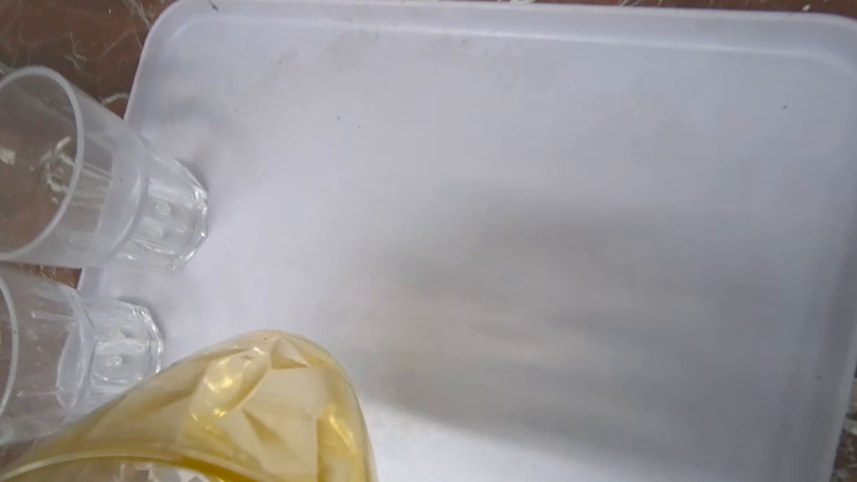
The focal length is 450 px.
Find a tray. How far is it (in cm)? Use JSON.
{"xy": [563, 210], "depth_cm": 20.9}
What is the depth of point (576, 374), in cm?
20.0
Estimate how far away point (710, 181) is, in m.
0.191
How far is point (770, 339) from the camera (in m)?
0.178
